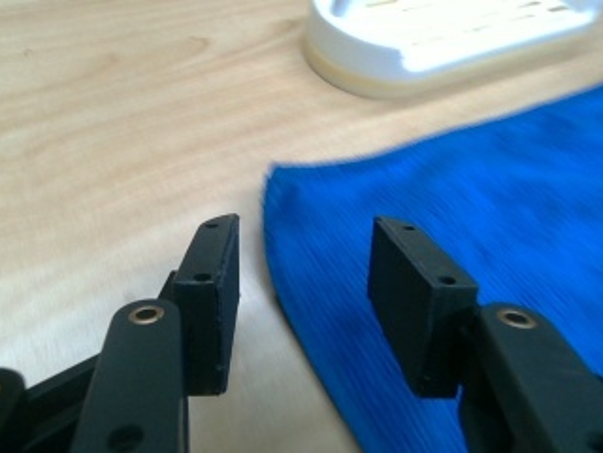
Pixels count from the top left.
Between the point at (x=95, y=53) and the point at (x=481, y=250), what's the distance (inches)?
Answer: 6.9
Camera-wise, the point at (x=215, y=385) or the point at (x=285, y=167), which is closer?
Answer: point at (x=215, y=385)
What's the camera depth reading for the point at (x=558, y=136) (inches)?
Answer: 7.3
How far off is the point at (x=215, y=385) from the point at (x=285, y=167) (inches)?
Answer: 3.6
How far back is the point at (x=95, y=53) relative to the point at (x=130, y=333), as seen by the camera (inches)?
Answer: 4.4
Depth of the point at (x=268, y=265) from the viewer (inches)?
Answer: 5.0
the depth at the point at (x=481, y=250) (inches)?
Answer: 5.6
